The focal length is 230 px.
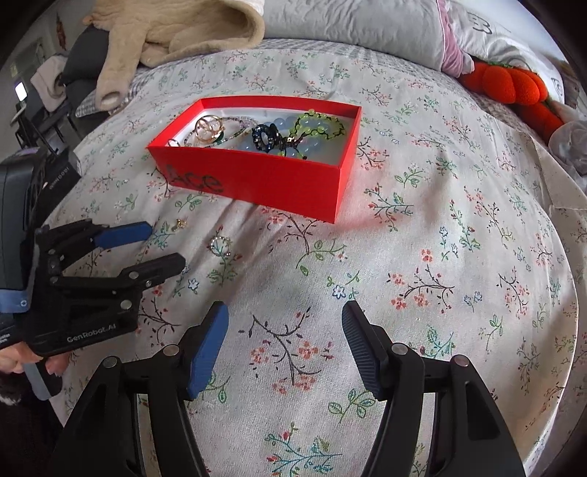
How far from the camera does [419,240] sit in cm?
15.3

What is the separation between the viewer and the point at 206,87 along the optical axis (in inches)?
15.21

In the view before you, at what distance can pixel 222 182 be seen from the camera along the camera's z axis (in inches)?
7.11

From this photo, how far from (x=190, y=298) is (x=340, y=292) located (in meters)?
0.107

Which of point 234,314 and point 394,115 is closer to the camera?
point 234,314

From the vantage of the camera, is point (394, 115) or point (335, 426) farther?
point (394, 115)

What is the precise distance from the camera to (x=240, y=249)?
6.65 inches

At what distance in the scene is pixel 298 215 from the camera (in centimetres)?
17.9

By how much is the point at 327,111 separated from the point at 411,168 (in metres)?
0.104

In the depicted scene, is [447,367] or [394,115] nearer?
[447,367]

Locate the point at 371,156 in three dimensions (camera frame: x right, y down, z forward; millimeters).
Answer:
(87, -95, 208)

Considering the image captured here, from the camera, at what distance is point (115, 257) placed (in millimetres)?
171

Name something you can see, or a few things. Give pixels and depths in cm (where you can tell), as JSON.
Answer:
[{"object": "beige blanket", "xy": [176, 33]}, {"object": "black box", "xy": [62, 172]}, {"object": "silver ring", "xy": [218, 244]}, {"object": "orange pumpkin plush", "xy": [514, 84]}, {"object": "small gold earring", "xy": [180, 223], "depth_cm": 18.6}]

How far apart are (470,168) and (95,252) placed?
0.442m

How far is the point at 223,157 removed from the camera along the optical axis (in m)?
0.150

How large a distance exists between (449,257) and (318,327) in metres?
0.120

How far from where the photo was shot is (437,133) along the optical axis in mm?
261

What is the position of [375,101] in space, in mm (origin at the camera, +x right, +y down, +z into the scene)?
(151, -249, 303)
